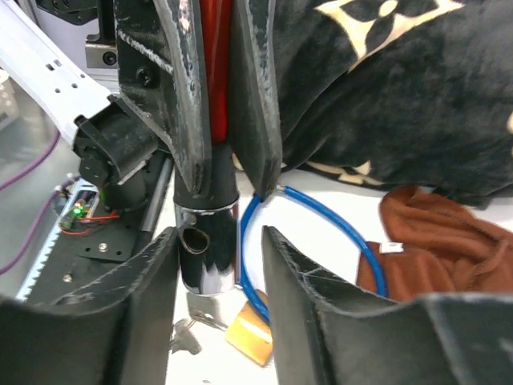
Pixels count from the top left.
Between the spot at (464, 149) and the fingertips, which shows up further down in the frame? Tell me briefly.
In the frame, the fingertips appear further down.
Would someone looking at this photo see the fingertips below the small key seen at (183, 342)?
No.
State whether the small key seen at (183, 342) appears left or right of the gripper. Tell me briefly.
Looks like left.
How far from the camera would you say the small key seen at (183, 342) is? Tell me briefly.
Roughly 14.4 inches.
